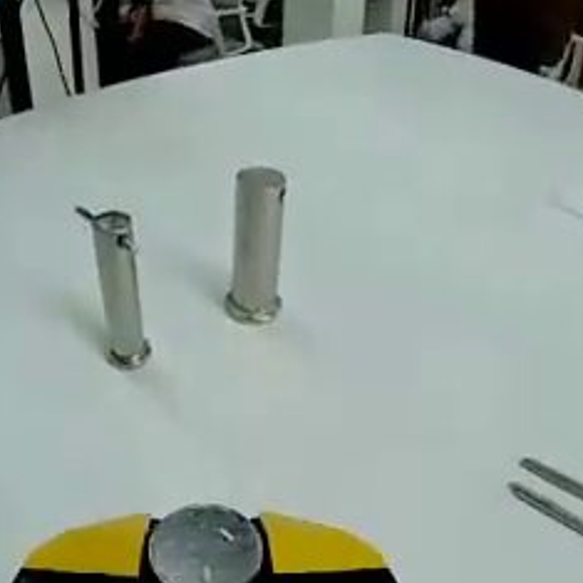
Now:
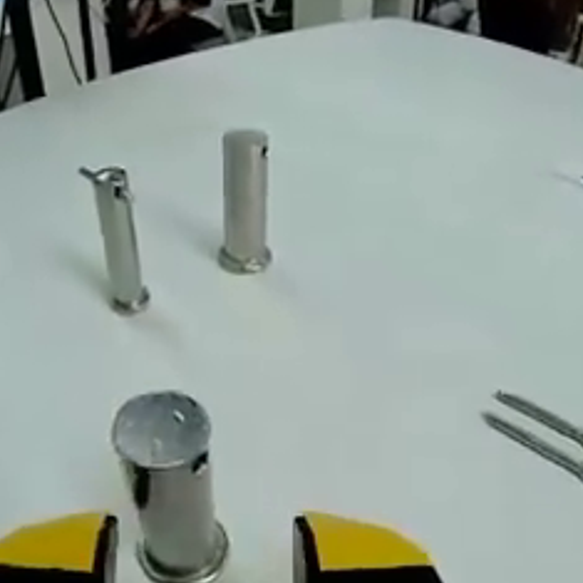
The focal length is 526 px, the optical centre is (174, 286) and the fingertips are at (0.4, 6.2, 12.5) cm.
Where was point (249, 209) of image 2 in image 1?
[261, 255]
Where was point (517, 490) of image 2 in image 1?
[540, 559]
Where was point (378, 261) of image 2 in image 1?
[393, 309]
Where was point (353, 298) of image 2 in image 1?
[369, 352]
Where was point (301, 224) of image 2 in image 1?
[311, 261]
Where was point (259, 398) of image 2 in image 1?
[269, 459]
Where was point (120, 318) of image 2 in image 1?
[117, 372]
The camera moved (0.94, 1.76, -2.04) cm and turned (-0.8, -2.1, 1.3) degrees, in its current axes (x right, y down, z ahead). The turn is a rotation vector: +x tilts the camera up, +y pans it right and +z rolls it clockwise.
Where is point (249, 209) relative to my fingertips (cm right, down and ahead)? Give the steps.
Match in image 1: (261, 255)
Lens distortion: small
Corrected for the turn = (261, 255) rotated by (0.8, 2.1, -1.3) degrees = (280, 245)
Shift in y = 245 - 209 = 36 px
Pixels from centre = 245 - 286 = -41 px
Depth = (focal length * move down - pixels from centre * move ahead) / shift = (526 * 1.76 - (-41) * (-2.04)) / 36 = (925.76 - 83.64) / 36 = 842.12 / 36 = 23.4 cm
Right of the camera = (x - centre x) * depth / focal length = (249 - 174) * 23.4 / 526 = 3.3 cm
Down from the camera = (y - centre y) * depth / focal length = (209 - 286) * 23.4 / 526 = -3.4 cm
Offset = (right, down, depth) - fingertips = (3.3, -3.4, 23.4) - (0.4, 6.2, 12.5) = (2.9, -9.6, 10.9) cm
Between the fingers? no
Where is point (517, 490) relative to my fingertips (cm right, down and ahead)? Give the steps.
Match in image 1: (540, 559)
Lens distortion: too large to triangulate
Depth: about 13.9 cm
Right of the camera: about 11.5 cm
Down from the camera: about 6.8 cm
Offset = (right, down, depth) - fingertips = (11.5, 6.8, 13.9) - (0.4, 6.2, 12.5) = (11.1, 0.6, 1.4) cm
Between the fingers? no
